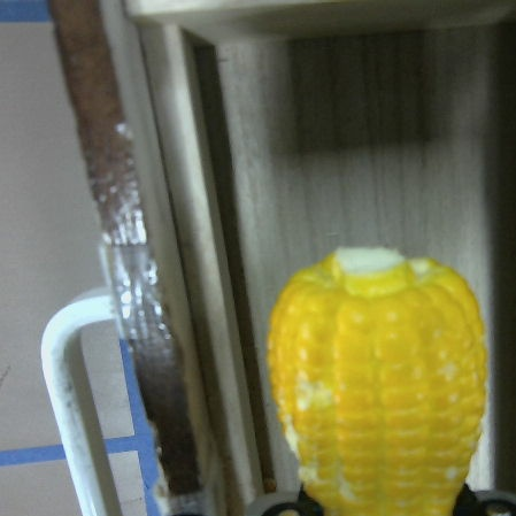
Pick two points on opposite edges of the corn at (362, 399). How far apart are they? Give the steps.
Physical size ≈ 4.5 cm
Edges: (274, 399), (486, 399)
Size in the image = 486 − 274 = 212 px
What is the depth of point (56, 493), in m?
0.323
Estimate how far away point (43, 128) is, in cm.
27.3
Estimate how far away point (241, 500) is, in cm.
15.9
